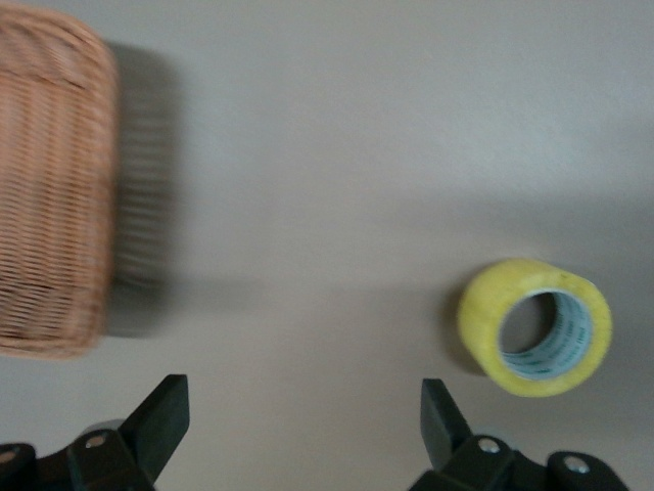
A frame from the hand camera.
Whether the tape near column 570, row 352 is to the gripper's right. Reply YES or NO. YES
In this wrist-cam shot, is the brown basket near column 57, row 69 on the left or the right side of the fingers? left
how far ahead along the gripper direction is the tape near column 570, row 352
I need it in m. 0.161m
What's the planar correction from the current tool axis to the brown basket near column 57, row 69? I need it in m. 0.195m to the left / 0.186m up
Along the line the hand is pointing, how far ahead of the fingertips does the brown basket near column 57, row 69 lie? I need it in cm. 14.7cm
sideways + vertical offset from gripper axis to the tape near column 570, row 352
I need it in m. 0.211m to the right / 0.037m down
